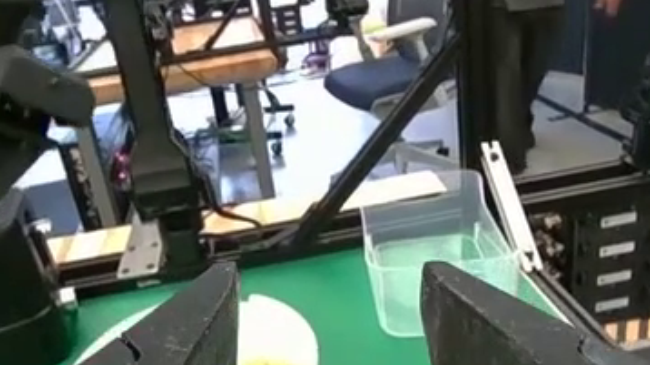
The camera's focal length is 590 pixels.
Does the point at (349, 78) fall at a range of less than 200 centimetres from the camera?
Nope
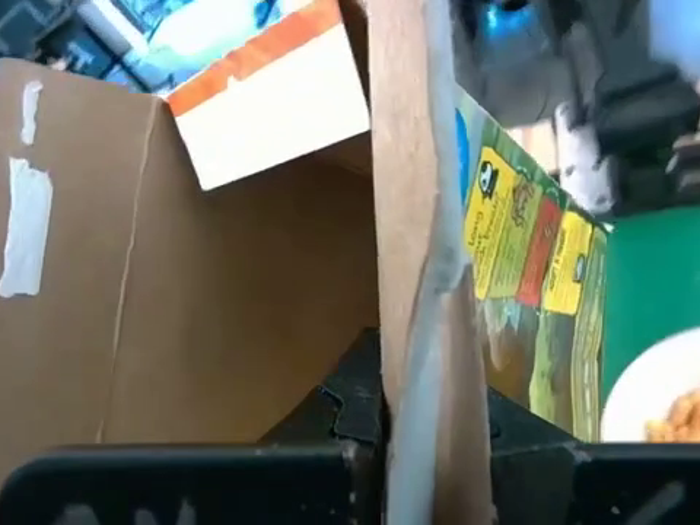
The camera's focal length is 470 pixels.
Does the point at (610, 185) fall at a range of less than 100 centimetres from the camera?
Yep
